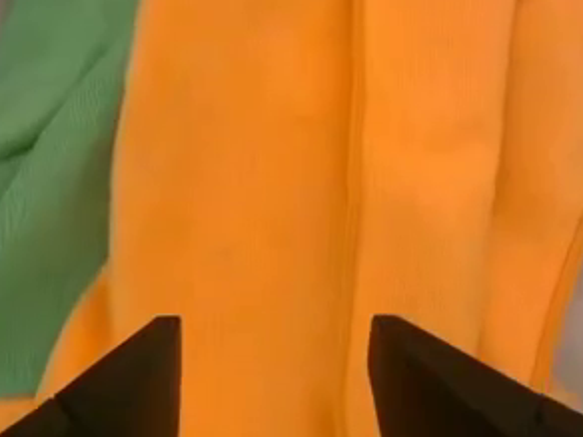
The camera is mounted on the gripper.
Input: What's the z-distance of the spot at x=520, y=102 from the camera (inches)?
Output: Approximately 9.2 inches.
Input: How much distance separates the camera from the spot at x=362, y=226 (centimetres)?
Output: About 21.5 centimetres from the camera.
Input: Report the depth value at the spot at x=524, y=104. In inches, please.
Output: That's 9.2 inches.
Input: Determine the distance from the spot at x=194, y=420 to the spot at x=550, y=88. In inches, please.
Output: Around 6.7 inches.
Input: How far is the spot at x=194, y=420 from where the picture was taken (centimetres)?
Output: Roughly 22.6 centimetres from the viewpoint.
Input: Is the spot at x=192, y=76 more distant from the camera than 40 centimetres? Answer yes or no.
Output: no
